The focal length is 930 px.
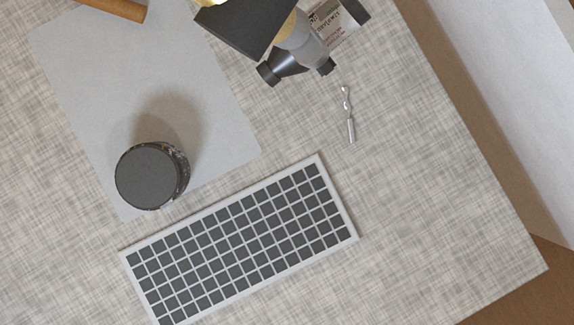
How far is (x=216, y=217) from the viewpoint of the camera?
124.2 cm

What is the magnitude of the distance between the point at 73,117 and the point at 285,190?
0.302m

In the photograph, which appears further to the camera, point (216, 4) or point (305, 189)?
point (305, 189)

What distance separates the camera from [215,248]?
1.244 metres

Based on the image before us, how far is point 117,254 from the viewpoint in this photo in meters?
1.244

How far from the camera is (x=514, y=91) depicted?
1.141 metres

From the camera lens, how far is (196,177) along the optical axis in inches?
49.34

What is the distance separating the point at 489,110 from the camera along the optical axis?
1.323 m

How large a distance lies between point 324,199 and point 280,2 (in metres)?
0.495

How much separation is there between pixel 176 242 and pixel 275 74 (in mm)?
316

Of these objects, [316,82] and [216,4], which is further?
[316,82]

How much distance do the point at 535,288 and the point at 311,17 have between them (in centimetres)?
110.4

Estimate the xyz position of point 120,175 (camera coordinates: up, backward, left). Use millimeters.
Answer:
(-15, -1125, 202)

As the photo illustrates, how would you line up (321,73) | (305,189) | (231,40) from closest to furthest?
(231,40), (321,73), (305,189)

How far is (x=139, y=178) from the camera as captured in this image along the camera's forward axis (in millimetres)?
1126

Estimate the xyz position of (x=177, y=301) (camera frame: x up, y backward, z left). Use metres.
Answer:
(-0.186, -1.244, 0.147)

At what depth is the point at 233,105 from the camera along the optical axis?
4.101 feet

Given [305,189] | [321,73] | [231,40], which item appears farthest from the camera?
[305,189]

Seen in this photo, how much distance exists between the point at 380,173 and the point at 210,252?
0.253m

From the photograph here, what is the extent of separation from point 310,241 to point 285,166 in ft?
0.350

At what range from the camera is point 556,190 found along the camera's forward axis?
4.007 feet

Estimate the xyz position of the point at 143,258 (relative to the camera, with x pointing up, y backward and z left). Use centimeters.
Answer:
(-12.8, -124.0, 19.2)

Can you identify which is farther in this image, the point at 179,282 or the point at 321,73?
the point at 179,282
